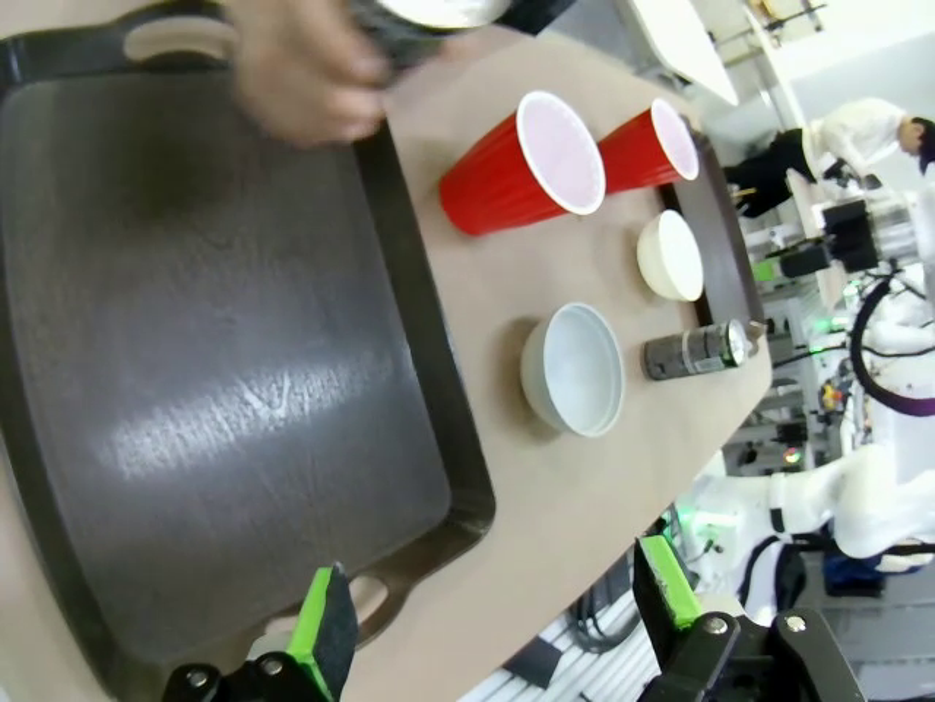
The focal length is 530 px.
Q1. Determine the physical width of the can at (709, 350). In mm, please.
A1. 47 mm wide.

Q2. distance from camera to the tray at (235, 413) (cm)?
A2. About 29.2 cm.

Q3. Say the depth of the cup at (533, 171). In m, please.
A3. Approximately 0.342 m.

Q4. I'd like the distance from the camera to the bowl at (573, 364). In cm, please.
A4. 49.7 cm, roughly.

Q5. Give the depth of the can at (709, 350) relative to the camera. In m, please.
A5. Its depth is about 0.528 m.

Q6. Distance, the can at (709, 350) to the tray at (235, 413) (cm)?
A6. Roughly 46.8 cm in a straight line.

